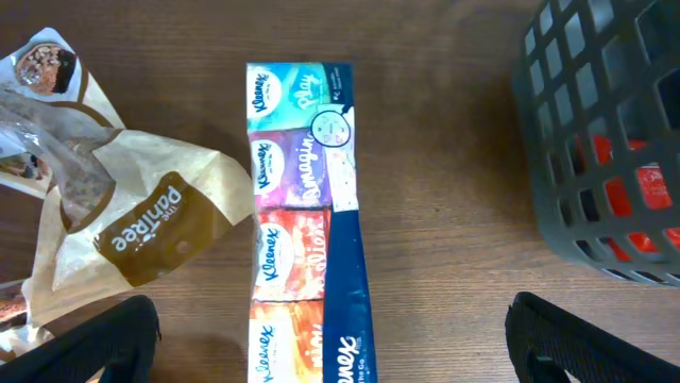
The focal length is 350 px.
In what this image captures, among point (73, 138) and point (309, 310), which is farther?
point (73, 138)

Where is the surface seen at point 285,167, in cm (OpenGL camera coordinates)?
(-3.5, 1.5, -21.5)

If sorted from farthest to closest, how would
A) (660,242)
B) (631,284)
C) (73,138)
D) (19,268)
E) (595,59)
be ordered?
(631,284) > (19,268) > (73,138) > (595,59) > (660,242)

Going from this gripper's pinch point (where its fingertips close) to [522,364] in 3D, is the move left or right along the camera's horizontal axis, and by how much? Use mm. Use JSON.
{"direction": "right", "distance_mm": 49}

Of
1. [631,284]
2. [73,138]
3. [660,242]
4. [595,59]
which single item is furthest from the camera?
[631,284]

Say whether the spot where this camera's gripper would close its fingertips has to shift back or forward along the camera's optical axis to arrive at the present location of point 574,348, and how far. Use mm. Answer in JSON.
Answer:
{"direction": "back", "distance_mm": 24}

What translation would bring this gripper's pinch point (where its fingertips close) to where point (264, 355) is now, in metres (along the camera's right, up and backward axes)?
(-0.041, -0.057, -0.095)

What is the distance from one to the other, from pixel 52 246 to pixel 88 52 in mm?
185

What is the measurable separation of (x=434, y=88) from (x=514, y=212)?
12.7cm

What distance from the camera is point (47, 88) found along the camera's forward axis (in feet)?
0.828

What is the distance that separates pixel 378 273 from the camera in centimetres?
26.4

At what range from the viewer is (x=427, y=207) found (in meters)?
0.281

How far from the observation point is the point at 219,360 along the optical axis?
0.794ft

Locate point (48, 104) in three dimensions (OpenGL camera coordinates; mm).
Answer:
(-213, 64, -249)

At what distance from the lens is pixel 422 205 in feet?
0.920

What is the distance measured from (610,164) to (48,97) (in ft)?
1.224

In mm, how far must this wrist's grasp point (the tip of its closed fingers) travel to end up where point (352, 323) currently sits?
110

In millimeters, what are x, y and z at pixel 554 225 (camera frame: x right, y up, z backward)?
(155, -24, -249)

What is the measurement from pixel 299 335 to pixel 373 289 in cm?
8.3

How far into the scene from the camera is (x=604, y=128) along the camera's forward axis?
18.8cm

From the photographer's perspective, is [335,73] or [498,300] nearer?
[335,73]

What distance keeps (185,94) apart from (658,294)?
421mm

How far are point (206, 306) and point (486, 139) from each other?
0.864 feet

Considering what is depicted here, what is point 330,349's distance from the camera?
192mm

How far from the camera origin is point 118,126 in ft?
0.818

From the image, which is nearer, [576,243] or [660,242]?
[660,242]

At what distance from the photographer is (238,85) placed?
0.982ft
